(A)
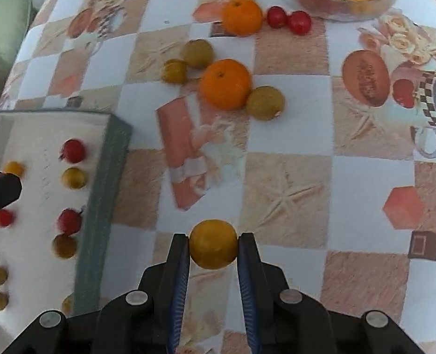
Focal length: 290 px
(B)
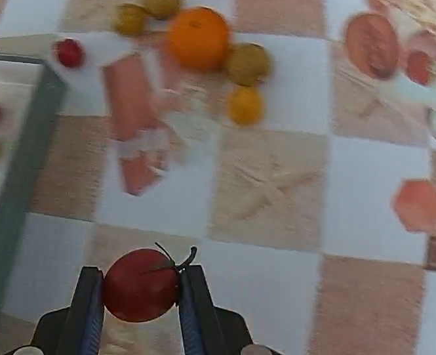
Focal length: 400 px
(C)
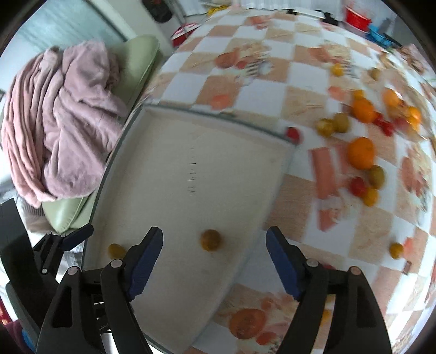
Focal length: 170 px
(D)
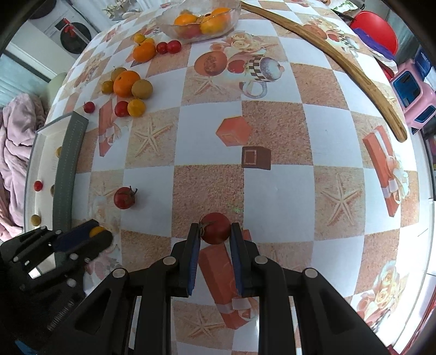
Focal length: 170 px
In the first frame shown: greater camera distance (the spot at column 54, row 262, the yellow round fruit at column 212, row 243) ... The spot at column 54, row 262.
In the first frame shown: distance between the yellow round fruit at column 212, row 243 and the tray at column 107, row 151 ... 5.6 inches.
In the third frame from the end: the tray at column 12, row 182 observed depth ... 8.1 inches.
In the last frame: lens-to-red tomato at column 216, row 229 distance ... 4.4 inches.
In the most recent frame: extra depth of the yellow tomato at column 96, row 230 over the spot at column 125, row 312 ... 3.2 inches.
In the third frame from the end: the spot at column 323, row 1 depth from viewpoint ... 9.9 inches.
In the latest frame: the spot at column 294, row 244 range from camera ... 4.9 inches.
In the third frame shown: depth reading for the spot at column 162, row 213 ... 7.8 inches.
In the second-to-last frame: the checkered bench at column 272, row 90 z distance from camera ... 7.7 inches.
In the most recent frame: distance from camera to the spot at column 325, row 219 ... 4.8 inches.
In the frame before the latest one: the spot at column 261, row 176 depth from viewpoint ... 6.8 inches.
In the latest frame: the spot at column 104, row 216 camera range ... 6.5 inches.
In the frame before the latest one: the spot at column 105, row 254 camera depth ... 8.5 inches.
